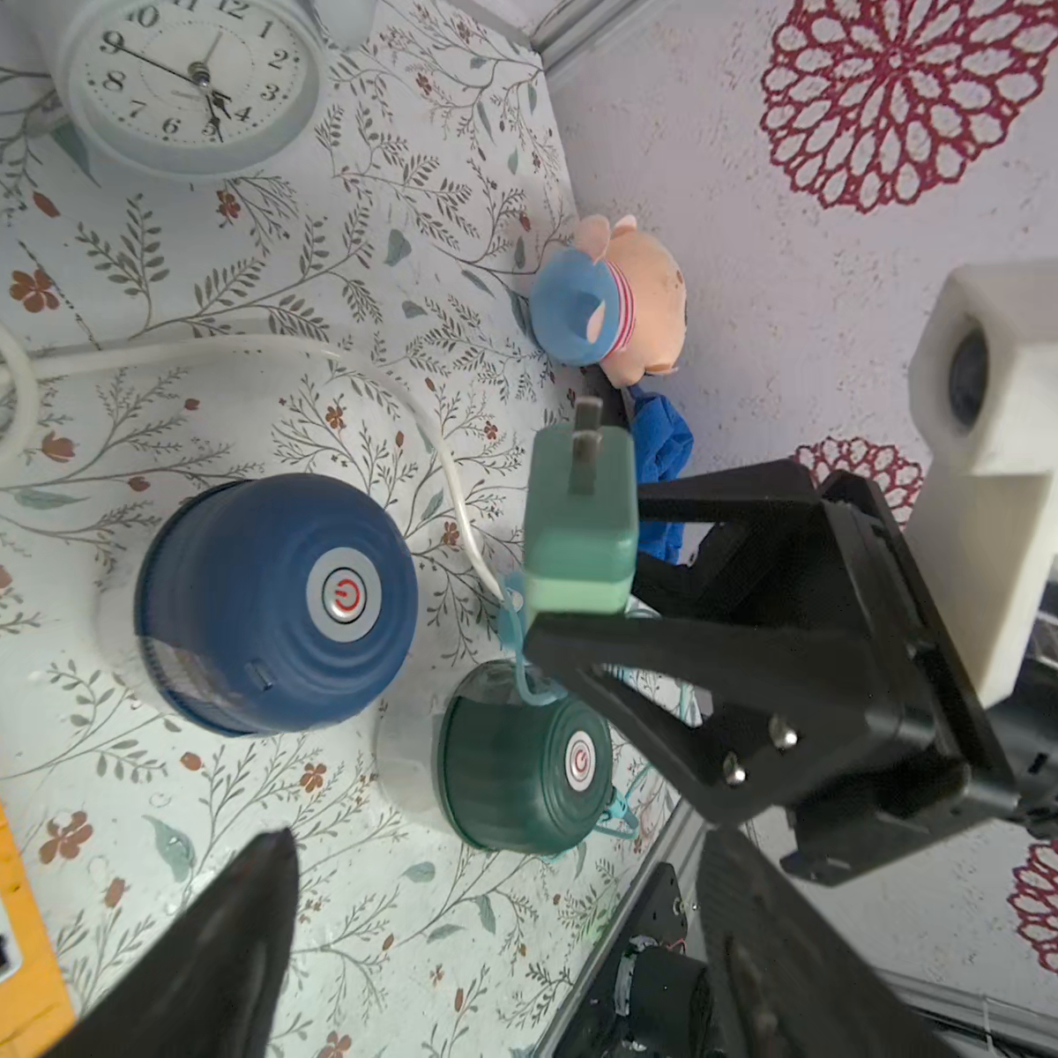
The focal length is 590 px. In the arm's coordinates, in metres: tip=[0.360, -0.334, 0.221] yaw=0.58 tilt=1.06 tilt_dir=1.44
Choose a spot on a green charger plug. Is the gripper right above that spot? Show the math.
Green charger plug: at (580, 509)
Spot straight below the gripper: (92, 760)
Gap right in the image ≈ 0.035 m
Gap up in the image ≈ 0.064 m
Image right, in the arm's axes = (cos(yaw), sin(yaw)) = (cos(0.58), sin(0.58)) = (0.836, 0.548)
Image up, in the arm's axes = (-sin(yaw), cos(yaw)) = (-0.548, 0.836)
Move = gap right · image right + gap up · image up = 0.035 · (0.836, 0.548) + 0.064 · (-0.548, 0.836) = (-0.006, 0.073) m
New position = tip + move = (0.360, -0.334) + (-0.006, 0.073) = (0.354, -0.261) m
Length of the move = √((-0.006)² + 0.073²) = 0.073 m
Lined up (within 0.02 m)? 0.073 ≥ 0.02, so no
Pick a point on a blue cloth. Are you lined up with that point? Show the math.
Blue cloth: at (662, 435)
Spot straight below the gripper: (92, 760)
Gap right in the image ≈ 0.354 m
Gap up in the image ≈ 0.218 m
Image right, in the arm's axes = (cos(yaw), sin(yaw)) = (cos(0.58), sin(0.58)) = (0.836, 0.548)
Image up, in the arm's axes = (-sin(yaw), cos(yaw)) = (-0.548, 0.836)
Move = gap right · image right + gap up · image up = 0.354 · (0.836, 0.548) + 0.218 · (-0.548, 0.836) = (0.176, 0.376) m
New position = tip + move = (0.360, -0.334) + (0.176, 0.376) = (0.536, 0.042) m
Length of the move = √(0.176² + 0.376²) = 0.415 m
Lined up (within 0.02 m)? 0.415 ≥ 0.02, so no
